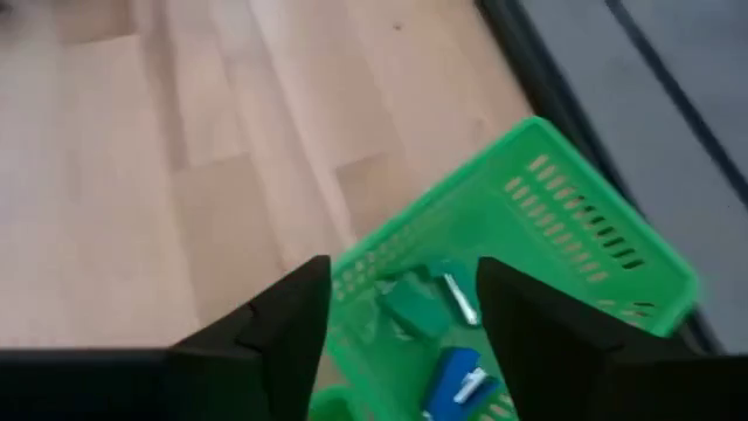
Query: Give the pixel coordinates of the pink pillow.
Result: Not in this picture
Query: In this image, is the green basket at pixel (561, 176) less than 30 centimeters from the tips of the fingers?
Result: Yes
